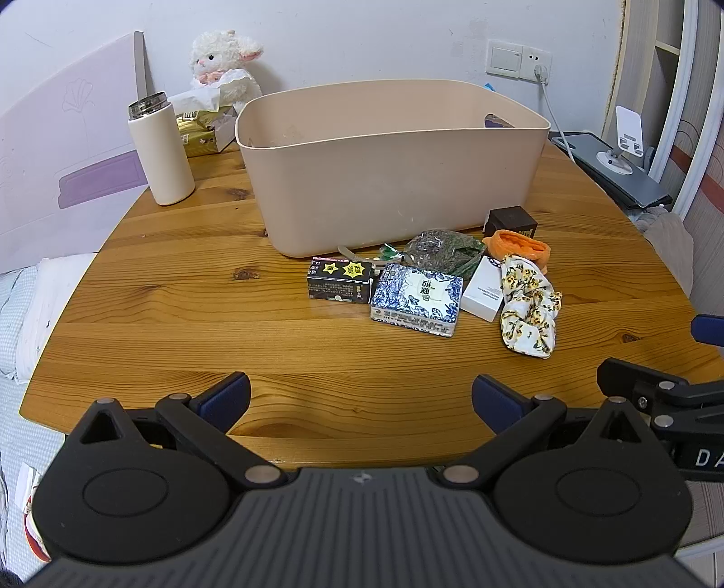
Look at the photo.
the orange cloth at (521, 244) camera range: 11.3 inches
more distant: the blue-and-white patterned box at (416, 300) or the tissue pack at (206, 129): The tissue pack
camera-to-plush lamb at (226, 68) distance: 20.0 inches
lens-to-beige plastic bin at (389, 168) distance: 9.8 inches
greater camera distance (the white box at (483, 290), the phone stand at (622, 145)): The phone stand
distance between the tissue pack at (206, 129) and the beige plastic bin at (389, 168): 16.7 inches
